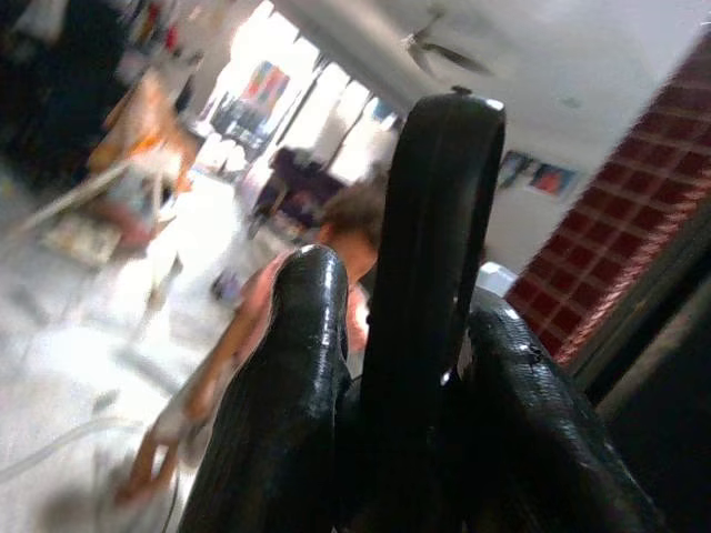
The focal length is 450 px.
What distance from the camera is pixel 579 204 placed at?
32.43 inches

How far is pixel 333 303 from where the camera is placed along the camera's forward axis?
8.1 centimetres

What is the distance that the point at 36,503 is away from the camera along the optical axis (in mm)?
1032

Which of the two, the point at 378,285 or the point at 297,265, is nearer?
the point at 378,285

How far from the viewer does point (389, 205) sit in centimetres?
6.5

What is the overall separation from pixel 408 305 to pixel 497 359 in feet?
0.054

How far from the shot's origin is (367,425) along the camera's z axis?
6.6cm

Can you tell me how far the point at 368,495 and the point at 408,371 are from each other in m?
0.020

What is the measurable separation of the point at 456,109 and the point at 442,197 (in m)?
0.014

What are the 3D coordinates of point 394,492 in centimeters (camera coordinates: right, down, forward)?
(0.5, 3.3, 6.5)

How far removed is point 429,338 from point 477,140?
2.8 centimetres

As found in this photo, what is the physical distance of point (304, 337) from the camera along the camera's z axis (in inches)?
2.78

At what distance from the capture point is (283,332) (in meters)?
0.071

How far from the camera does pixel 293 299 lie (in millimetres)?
80

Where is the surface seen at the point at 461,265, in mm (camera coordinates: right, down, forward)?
(14, 0, 62)

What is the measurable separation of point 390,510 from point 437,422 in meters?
0.014

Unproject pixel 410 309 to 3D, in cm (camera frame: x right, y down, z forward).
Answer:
(0.7, 0.6, 6.3)

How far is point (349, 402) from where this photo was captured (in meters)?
0.069

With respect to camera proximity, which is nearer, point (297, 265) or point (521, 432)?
point (521, 432)
